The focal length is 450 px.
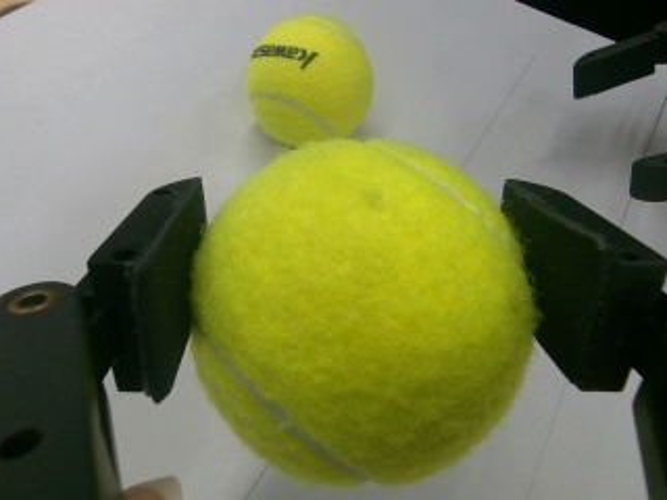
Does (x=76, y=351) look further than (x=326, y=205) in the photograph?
No

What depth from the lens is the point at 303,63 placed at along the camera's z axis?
0.21m

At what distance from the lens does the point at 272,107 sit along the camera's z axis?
221 mm

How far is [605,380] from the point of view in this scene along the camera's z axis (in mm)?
85

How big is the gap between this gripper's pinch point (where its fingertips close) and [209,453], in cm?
11.5

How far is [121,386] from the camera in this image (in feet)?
0.27

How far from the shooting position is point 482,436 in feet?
0.29

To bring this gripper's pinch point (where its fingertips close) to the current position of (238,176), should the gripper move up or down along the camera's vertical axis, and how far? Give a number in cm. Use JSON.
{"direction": "up", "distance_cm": 3.5}

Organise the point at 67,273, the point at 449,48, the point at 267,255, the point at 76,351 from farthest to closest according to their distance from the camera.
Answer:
the point at 449,48 → the point at 67,273 → the point at 267,255 → the point at 76,351

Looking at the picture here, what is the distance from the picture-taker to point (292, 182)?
88mm

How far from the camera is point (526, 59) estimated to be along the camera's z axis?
0.33m

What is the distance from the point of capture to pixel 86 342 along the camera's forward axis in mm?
65

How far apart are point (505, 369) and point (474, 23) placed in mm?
338

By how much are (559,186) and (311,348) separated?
0.800 feet

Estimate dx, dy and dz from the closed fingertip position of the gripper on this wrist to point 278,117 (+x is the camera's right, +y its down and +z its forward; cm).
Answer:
(-3.0, -6.1, 11.6)

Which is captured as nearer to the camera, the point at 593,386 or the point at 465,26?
the point at 593,386

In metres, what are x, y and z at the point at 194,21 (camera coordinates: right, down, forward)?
(-0.095, -0.157, 0.307)

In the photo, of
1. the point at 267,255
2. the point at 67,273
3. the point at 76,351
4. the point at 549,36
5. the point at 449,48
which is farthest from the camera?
the point at 549,36

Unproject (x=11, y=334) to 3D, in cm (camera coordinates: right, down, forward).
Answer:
(-4.7, 1.2, 6.5)

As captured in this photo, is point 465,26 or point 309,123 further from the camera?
point 465,26

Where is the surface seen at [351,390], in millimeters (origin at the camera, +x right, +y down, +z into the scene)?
(3, 24, 77)

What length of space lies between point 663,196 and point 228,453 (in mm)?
218

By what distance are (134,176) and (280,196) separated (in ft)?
0.58

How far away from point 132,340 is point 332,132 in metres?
0.17

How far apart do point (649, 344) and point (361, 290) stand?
1.95 inches

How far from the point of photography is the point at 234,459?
0.17 metres

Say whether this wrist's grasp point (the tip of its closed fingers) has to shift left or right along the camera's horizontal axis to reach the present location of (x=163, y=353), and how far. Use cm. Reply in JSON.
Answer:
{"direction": "left", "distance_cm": 3.4}
